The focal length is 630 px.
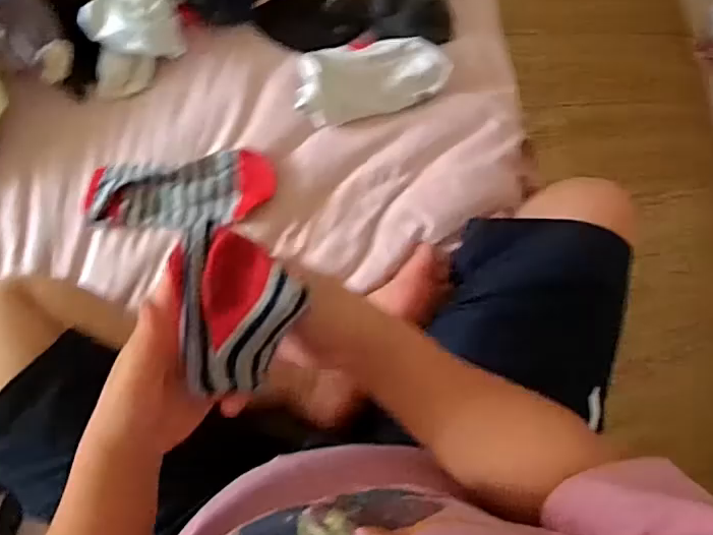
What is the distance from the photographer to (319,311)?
16.65 inches

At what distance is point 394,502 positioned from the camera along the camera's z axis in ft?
1.118

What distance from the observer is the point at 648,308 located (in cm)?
101.3

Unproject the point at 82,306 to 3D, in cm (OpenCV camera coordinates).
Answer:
(-22.8, 3.9, 48.8)

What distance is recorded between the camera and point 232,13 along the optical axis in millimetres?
615

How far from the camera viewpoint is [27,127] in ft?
1.987

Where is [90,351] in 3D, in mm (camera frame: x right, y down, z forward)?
(-219, 76, 485)

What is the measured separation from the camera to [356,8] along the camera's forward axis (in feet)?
2.057

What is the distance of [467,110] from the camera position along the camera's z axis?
0.642 meters

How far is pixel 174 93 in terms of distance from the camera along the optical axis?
62.6 cm

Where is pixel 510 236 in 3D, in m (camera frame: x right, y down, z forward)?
(0.157, -0.029, 0.626)

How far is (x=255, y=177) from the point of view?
607 millimetres
